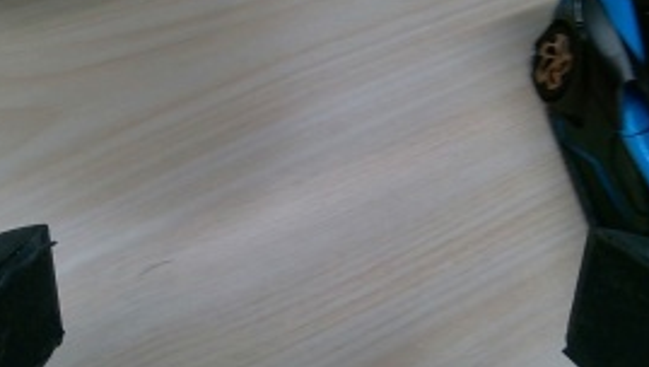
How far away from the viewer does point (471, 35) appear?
0.635 ft

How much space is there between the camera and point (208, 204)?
5.68 inches

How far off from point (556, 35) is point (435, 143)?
0.05 metres

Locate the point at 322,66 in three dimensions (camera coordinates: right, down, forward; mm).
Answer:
(-1, -38, 176)

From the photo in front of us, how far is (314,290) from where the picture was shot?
0.14m

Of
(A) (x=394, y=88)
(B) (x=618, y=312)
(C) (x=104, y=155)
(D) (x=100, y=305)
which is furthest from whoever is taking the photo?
(A) (x=394, y=88)

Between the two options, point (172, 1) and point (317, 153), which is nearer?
point (317, 153)

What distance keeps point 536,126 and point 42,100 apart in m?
0.15

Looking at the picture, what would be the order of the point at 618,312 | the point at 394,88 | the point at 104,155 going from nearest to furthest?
1. the point at 618,312
2. the point at 104,155
3. the point at 394,88

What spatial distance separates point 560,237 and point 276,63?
0.10 metres

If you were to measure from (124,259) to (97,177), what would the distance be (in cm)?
2.7

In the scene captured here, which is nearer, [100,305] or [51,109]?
[100,305]

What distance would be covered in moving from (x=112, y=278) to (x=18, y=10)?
4.08 inches

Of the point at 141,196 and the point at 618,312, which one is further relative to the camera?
the point at 141,196

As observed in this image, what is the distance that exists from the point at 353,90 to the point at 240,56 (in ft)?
0.13

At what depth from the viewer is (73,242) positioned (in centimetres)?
13.2

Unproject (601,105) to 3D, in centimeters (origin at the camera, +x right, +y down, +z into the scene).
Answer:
(7.6, -2.1, 15.6)

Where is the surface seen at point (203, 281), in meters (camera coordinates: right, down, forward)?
(-0.032, 0.026, 0.133)

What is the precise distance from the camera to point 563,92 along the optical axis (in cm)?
17.1

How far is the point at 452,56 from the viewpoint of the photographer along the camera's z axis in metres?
0.19

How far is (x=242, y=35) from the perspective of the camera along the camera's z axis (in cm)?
17.7

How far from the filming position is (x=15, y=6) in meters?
0.17

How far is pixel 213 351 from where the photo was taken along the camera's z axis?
125 mm
